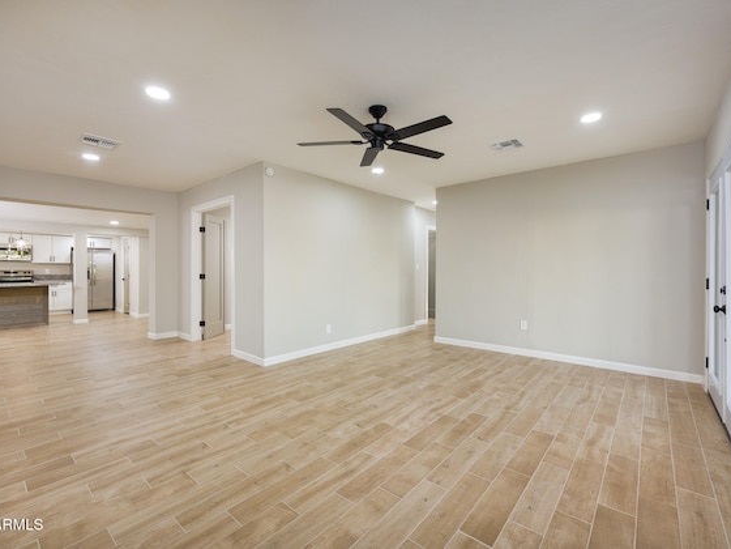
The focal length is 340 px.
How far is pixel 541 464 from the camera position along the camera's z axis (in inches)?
84.6

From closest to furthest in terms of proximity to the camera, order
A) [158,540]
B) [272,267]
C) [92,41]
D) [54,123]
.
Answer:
[158,540]
[92,41]
[54,123]
[272,267]

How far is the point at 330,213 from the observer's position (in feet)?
17.3

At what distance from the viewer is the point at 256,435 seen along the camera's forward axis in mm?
2549

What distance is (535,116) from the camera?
308cm

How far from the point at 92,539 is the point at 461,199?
5403 millimetres

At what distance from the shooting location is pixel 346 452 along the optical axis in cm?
230

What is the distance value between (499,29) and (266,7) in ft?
4.34

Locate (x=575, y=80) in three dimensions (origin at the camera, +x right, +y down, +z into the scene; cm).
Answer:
(156, -144, 248)

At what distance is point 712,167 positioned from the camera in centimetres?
319

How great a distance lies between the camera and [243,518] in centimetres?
169

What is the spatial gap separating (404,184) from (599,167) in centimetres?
270

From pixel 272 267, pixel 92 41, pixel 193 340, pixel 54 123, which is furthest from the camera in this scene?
pixel 193 340

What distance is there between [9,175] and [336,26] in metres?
5.38

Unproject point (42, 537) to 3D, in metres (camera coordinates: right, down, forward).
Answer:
(-1.49, 1.22, 1.57)

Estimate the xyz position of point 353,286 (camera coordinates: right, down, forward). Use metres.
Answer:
(-0.20, 0.21, 5.65)

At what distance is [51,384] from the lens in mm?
3699

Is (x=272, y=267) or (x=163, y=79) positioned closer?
(x=163, y=79)

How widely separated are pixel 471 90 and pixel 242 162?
310cm

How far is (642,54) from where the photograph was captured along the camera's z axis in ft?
7.11

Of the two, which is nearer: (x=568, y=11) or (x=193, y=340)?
(x=568, y=11)

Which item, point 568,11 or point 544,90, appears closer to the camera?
point 568,11

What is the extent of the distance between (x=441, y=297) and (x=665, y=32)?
417 cm
